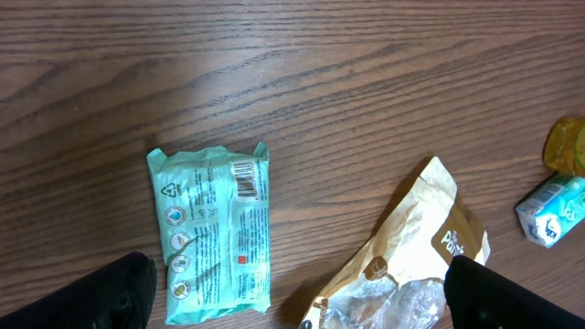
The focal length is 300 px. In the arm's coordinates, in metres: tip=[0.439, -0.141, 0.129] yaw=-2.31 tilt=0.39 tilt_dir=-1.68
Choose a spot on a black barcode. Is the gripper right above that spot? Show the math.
Black barcode: pixel (244, 172)
Spot straight below the gripper: (238, 179)
Error right in the image ≈ 0.004 m
Error up in the image ≈ 0.004 m
Image right, in the arm's axes = (cos(yaw), sin(yaw)) = (cos(-2.31), sin(-2.31)) = (-0.674, -0.739)
Image up, in the arm's axes = (-sin(yaw), cos(yaw)) = (0.739, -0.674)
Move = error right * image right + error up * image up = 0.004 * (-0.674, -0.739) + 0.004 * (0.739, -0.674) = (0.000, -0.006) m
Target = tip + move = (0.439, -0.141) + (0.000, -0.006) = (0.439, -0.147) m
Length of the move = sqrt(0.000^2 + (-0.006)^2) = 0.006 m
Lined up (within 0.02 m)? 0.006 < 0.02, so yes
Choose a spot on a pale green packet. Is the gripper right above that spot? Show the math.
Pale green packet: pixel (210, 182)
Spot straight below the gripper: (238, 179)
Error right in the image ≈ -0.018 m
Error up in the image ≈ -0.001 m
Image right, in the arm's axes = (cos(yaw), sin(yaw)) = (cos(-2.31), sin(-2.31)) = (-0.674, -0.739)
Image up, in the arm's axes = (-sin(yaw), cos(yaw)) = (0.739, -0.674)
Move = error right * image right + error up * image up = -0.018 * (-0.674, -0.739) + (-0.001) * (0.739, -0.674) = (0.011, 0.014) m
Target = tip + move = (0.439, -0.141) + (0.011, 0.014) = (0.450, -0.127) m
Length of the move = sqrt(0.011^2 + 0.014^2) = 0.018 m
Lined up (within 0.02 m)? 0.018 < 0.02, so yes
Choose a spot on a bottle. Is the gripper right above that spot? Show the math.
Bottle: pixel (565, 143)
Spot straight below the gripper: (238, 179)
Error right in the image ≈ 0.336 m
Error up in the image ≈ 0.011 m
Image right, in the arm's axes = (cos(yaw), sin(yaw)) = (cos(-2.31), sin(-2.31)) = (-0.674, -0.739)
Image up, in the arm's axes = (-sin(yaw), cos(yaw)) = (0.739, -0.674)
Move = error right * image right + error up * image up = 0.336 * (-0.674, -0.739) + 0.011 * (0.739, -0.674) = (-0.218, -0.256) m
Target = tip + move = (0.439, -0.141) + (-0.218, -0.256) = (0.221, -0.397) m
Length of the move = sqrt((-0.218)^2 + (-0.256)^2) = 0.336 m
Lined up (within 0.02 m)? 0.336 >= 0.02, so no
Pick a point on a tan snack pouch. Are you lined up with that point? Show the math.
Tan snack pouch: pixel (385, 293)
Spot straight below the gripper: (238, 179)
Error right in the image ≈ 0.124 m
Error up in the image ≈ -0.113 m
Image right, in the arm's axes = (cos(yaw), sin(yaw)) = (cos(-2.31), sin(-2.31)) = (-0.674, -0.739)
Image up, in the arm's axes = (-sin(yaw), cos(yaw)) = (0.739, -0.674)
Move = error right * image right + error up * image up = 0.124 * (-0.674, -0.739) + (-0.113) * (0.739, -0.674) = (-0.167, -0.015) m
Target = tip + move = (0.439, -0.141) + (-0.167, -0.015) = (0.272, -0.156) m
Length of the move = sqrt((-0.167)^2 + (-0.015)^2) = 0.168 m
Lined up (within 0.02 m)? 0.168 >= 0.02, so no
